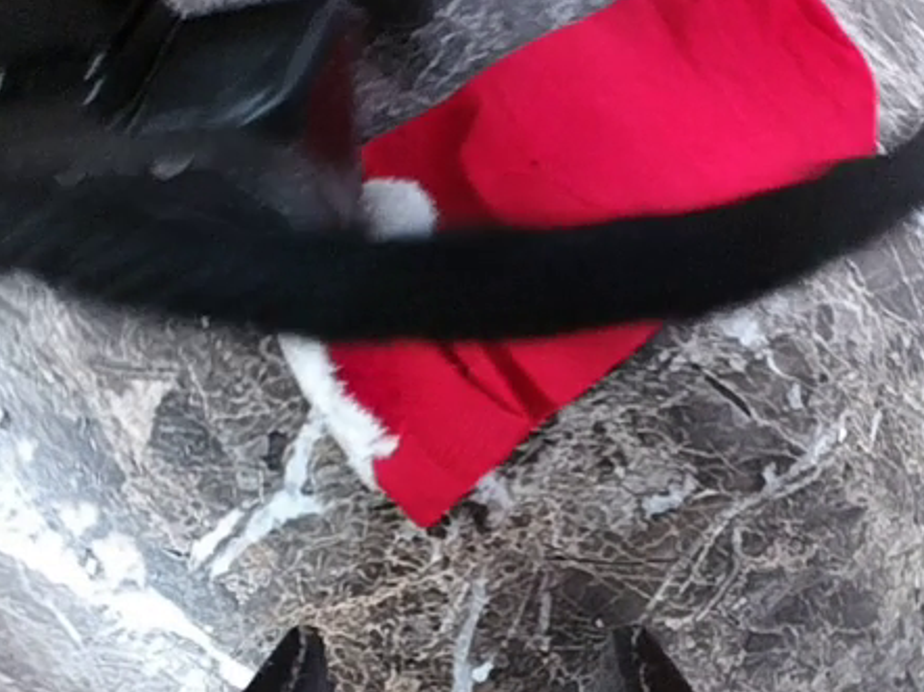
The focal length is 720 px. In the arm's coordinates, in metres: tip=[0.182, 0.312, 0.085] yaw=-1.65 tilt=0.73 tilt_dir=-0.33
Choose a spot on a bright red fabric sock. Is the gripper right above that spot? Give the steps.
Bright red fabric sock: pixel (709, 93)
Going straight down, the gripper lands at: (392, 545)
Error right in the image ≈ 0.085 m
Error up in the image ≈ 0.118 m
Image right, in the arm's axes = (cos(yaw), sin(yaw)) = (cos(-1.65), sin(-1.65)) = (-0.079, -0.997)
Image up, in the arm's axes = (-sin(yaw), cos(yaw)) = (0.997, -0.079)
Move = error right × image right + error up × image up = 0.085 × (-0.079, -0.997) + 0.118 × (0.997, -0.079) = (0.111, -0.094) m
Target = tip + move = (0.182, 0.312) + (0.111, -0.094) = (0.293, 0.218) m
Distance to move = √(0.111² + (-0.094)²) = 0.145 m
Lined up (within 0.02 m)? 0.145 ≥ 0.02, so no
